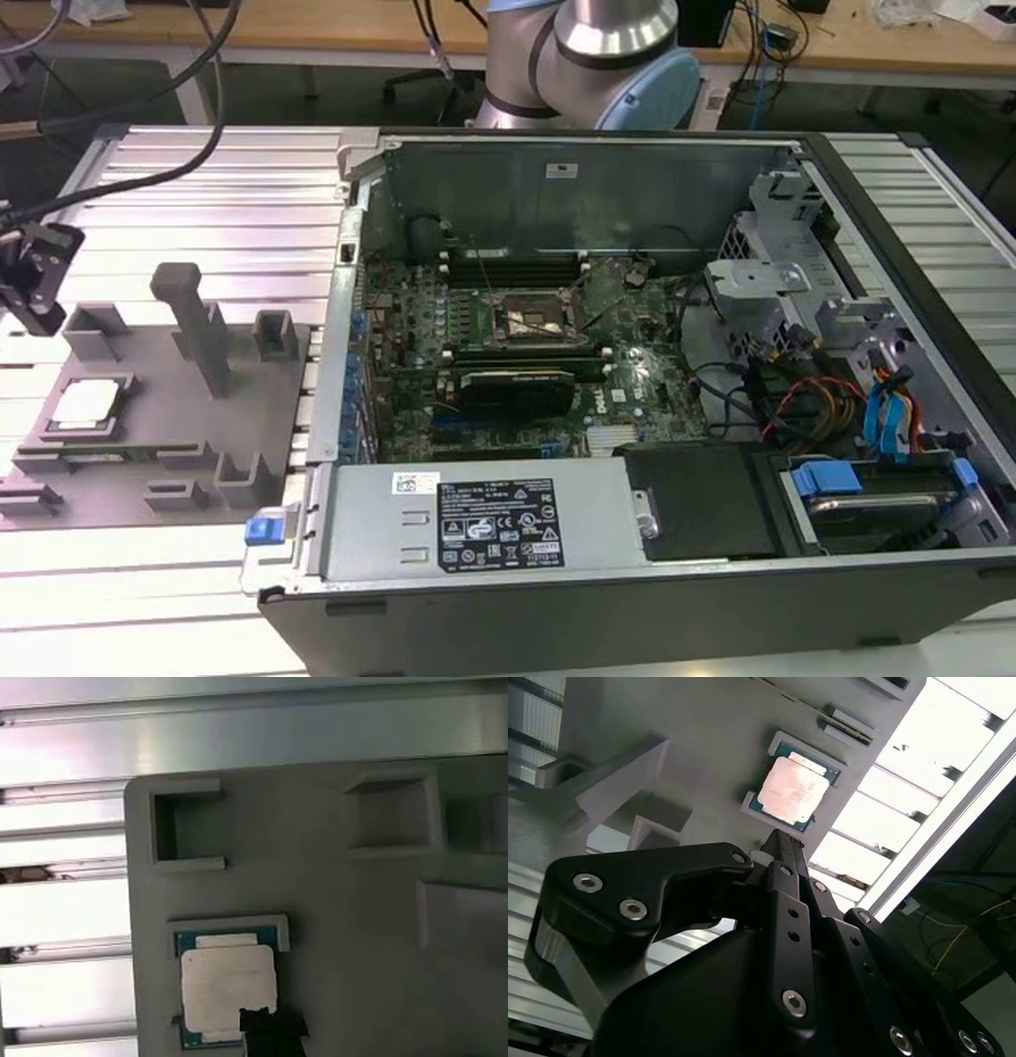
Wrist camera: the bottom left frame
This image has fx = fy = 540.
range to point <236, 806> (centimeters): 26.3
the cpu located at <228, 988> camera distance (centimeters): 25.1
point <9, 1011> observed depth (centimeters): 26.6
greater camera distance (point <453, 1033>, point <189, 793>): point <453, 1033>
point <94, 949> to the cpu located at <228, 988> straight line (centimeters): 7.2
